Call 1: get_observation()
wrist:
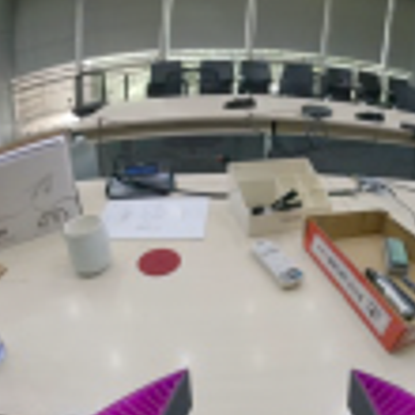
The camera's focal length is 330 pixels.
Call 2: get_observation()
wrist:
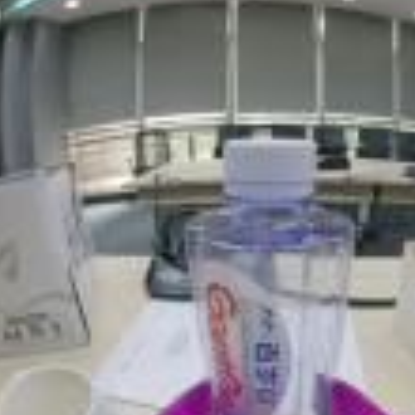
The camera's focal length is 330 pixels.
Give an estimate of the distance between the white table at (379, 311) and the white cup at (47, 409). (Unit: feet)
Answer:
1.4
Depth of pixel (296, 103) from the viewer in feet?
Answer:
15.9
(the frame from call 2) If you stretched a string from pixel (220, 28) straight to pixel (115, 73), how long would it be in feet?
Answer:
5.7
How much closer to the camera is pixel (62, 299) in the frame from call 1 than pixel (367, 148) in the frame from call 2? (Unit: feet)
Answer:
12.7
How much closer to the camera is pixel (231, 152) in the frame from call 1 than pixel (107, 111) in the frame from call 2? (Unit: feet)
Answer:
8.1
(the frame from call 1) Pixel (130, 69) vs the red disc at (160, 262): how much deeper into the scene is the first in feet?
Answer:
13.9
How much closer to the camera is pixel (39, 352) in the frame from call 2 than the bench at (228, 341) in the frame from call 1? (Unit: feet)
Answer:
0.4
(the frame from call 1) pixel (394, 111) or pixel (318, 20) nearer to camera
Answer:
pixel (394, 111)
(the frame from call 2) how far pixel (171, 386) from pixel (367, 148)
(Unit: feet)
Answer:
16.0
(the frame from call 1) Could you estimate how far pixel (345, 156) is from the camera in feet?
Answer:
7.9
